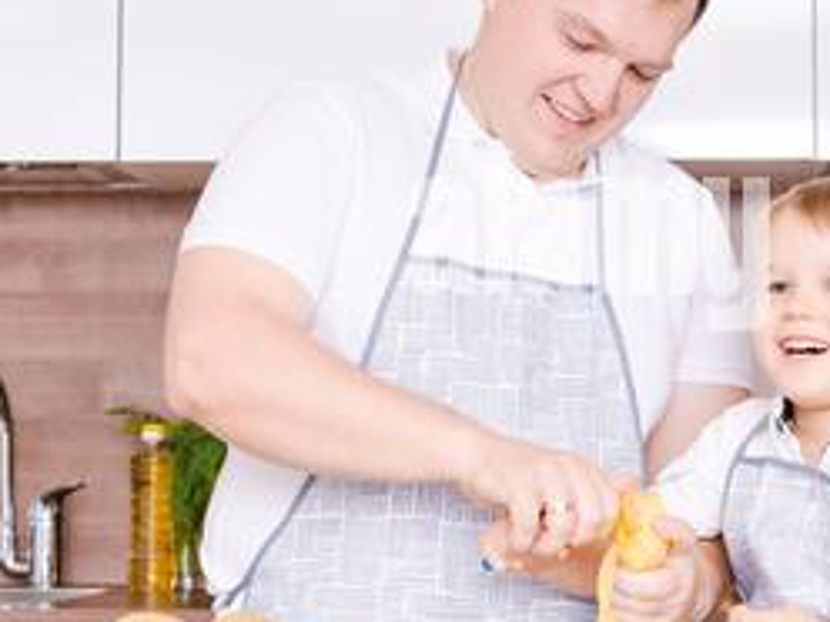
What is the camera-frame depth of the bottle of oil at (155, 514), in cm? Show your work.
Opposite edges: (153, 421), (153, 608)
Physical span across the line of sight ≈ 24.3 cm
Apparent span = 608 − 421 = 187 px
Focal length ≈ 2360 px
Distance = focal length × physical span / apparent span = 2360 × 24.3 / 187 = 306.7 cm
